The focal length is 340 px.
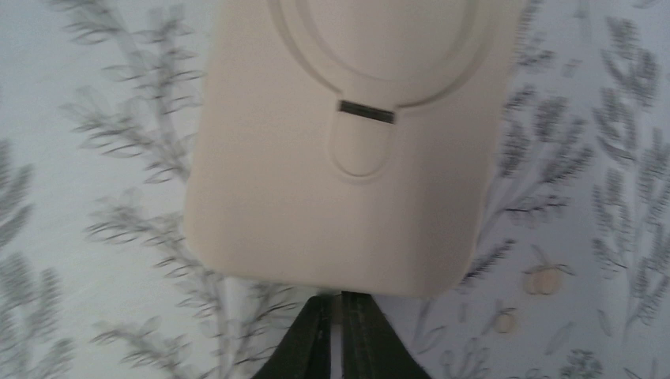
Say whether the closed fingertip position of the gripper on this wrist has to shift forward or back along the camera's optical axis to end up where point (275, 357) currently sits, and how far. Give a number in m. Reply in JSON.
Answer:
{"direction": "back", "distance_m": 0.034}

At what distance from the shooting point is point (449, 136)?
97 mm

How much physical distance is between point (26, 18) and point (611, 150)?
0.552 feet

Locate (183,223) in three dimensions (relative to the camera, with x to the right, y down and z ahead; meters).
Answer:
(-0.040, 0.008, 0.088)

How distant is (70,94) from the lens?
3.15 inches

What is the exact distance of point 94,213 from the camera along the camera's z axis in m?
0.08

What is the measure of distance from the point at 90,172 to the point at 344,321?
0.241 ft

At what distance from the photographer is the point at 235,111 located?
0.280ft

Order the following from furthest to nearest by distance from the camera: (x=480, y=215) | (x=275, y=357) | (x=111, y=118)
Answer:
(x=480, y=215)
(x=111, y=118)
(x=275, y=357)

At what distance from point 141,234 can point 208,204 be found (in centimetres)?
1.9

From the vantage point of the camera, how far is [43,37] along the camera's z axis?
3.06 inches

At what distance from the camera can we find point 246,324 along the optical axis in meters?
0.09

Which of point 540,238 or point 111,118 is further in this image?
point 540,238

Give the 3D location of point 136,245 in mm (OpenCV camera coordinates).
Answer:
(-51, 14, 86)

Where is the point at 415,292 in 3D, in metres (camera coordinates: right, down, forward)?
(0.023, 0.029, 0.099)

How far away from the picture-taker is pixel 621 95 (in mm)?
111

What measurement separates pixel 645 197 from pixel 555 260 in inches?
1.61

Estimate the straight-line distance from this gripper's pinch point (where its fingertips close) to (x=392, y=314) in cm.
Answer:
1.7

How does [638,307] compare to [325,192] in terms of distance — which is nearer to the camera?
[325,192]

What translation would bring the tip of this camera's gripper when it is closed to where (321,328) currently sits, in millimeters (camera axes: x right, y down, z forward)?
(-5, -2, -17)

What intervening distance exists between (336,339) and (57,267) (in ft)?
0.24

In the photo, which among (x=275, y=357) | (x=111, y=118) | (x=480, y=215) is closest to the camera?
(x=275, y=357)

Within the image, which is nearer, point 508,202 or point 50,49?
point 50,49

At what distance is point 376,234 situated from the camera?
0.09 meters

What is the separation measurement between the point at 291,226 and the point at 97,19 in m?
0.07

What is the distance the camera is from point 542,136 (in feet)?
0.35

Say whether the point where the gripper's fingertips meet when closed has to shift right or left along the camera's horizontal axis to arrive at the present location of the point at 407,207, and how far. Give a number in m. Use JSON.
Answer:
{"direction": "right", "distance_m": 0.018}
